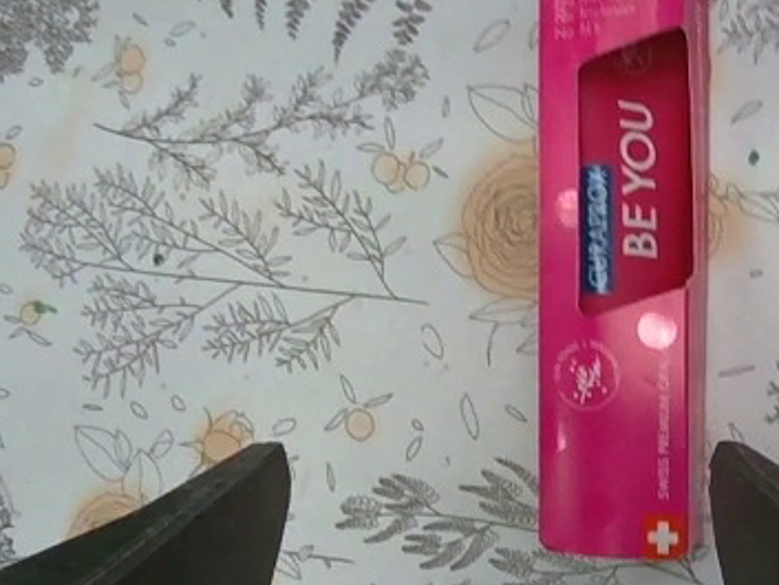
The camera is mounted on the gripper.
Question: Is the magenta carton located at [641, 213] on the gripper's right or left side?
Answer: Right.

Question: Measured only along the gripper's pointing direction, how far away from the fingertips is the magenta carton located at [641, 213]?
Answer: About 71 millimetres.

